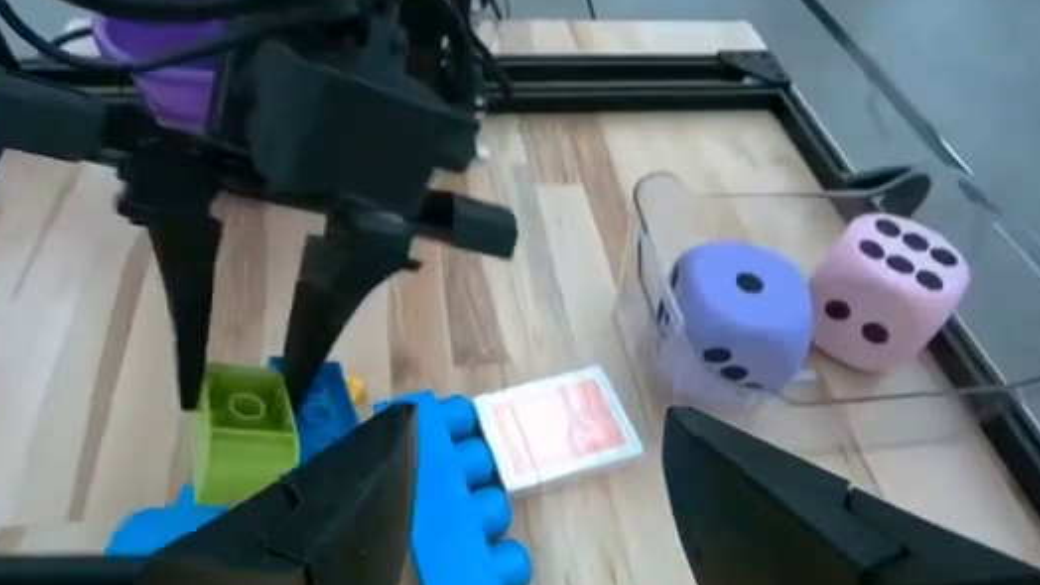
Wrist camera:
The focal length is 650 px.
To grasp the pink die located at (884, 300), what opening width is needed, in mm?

Looks like 82 millimeters.

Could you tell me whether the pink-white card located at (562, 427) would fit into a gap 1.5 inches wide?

No.

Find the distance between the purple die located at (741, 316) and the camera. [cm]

38.0 centimeters or so.

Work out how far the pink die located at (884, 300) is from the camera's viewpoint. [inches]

The depth is 16.4 inches.

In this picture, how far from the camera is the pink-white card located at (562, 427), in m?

Looks like 0.401 meters.

